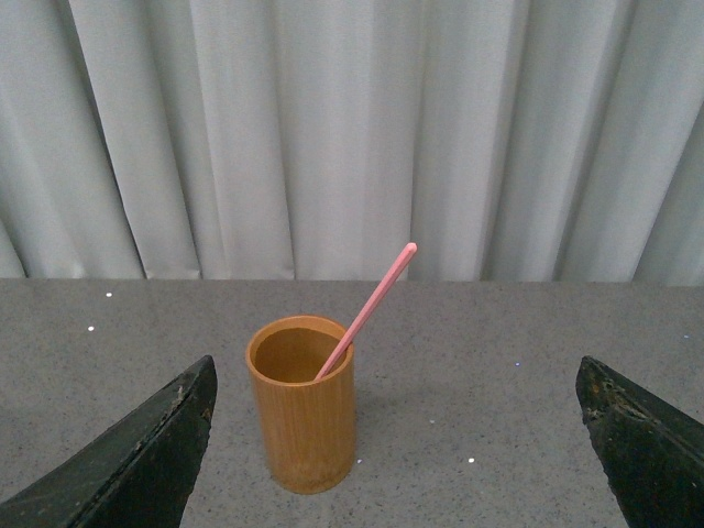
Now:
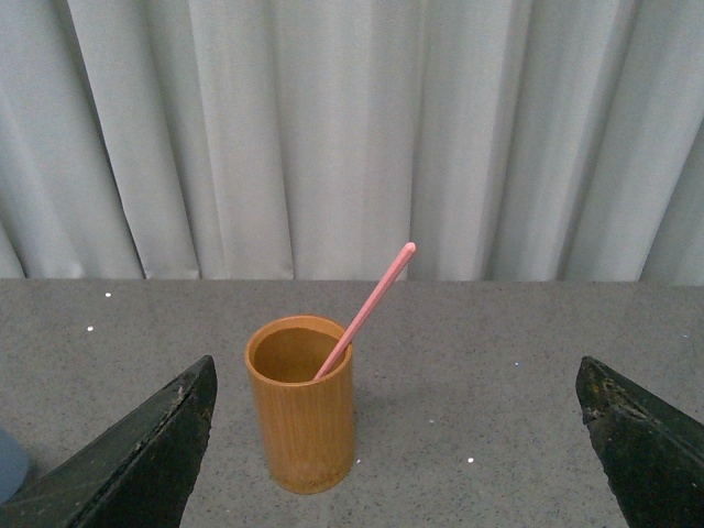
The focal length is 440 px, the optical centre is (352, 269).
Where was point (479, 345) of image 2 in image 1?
[479, 346]
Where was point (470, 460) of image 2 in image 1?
[470, 460]
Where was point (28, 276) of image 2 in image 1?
[28, 276]
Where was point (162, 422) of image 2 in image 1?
on the gripper
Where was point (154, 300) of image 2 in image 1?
[155, 300]
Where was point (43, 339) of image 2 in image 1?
[44, 338]
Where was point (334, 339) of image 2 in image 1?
[335, 339]
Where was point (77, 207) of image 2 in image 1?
[78, 206]
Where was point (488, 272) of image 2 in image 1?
[489, 272]
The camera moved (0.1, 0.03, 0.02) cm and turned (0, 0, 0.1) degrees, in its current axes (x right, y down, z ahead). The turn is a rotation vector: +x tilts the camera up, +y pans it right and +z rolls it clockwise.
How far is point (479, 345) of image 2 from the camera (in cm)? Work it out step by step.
Match in image 1: (479, 346)
Lens distortion: small
Without the rotation = (479, 346) rotated by (0, 0, -0.1) degrees = (479, 346)
Shift in y = 346 - 345 = 1 px, too small to triangulate
Estimated depth ~ 52.3 cm
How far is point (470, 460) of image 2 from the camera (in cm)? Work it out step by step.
Match in image 1: (470, 460)
Lens distortion: small
Without the rotation = (470, 460) rotated by (0, 0, -0.1) degrees = (470, 460)
Shift in x = 470 - 470 = 0 px, too small to triangulate
Estimated depth ~ 39.1 cm
